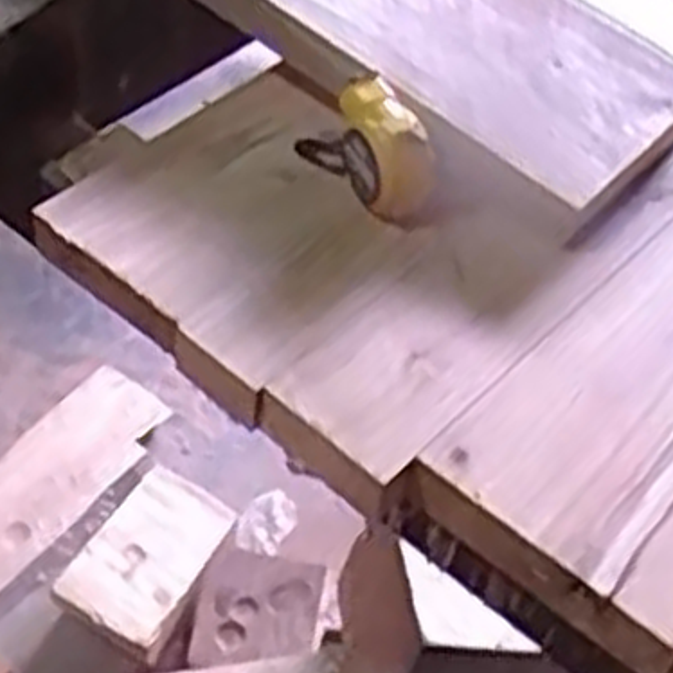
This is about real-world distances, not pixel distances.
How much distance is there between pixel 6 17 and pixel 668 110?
1.237 feet

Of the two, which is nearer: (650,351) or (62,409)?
(650,351)

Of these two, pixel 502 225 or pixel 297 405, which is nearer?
pixel 297 405

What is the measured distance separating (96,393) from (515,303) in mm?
899

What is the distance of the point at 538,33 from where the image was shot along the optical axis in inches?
29.67

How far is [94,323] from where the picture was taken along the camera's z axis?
5.134 ft

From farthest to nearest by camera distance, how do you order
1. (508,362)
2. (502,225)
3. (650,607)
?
(502,225), (508,362), (650,607)

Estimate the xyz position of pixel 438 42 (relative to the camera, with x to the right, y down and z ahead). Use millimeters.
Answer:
(57, -167, 732)

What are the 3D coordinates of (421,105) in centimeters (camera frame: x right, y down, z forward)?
(4.6, -12.4, 69.6)

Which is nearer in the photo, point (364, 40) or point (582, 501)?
point (582, 501)

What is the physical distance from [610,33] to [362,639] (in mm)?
558

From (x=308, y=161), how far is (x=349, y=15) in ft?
0.293

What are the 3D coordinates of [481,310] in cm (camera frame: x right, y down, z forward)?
(7.3, -1.3, 65.7)

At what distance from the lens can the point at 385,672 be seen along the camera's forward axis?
1.048m

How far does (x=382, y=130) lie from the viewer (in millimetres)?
664

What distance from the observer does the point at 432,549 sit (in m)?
0.688

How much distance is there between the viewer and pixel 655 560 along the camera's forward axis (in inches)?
22.25

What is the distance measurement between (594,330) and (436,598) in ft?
1.339

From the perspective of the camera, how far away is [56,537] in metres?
1.344

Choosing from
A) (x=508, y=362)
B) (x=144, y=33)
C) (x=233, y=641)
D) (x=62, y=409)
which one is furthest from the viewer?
(x=62, y=409)

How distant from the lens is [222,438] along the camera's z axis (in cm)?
143.9

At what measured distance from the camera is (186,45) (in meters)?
0.818

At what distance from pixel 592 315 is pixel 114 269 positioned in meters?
0.245
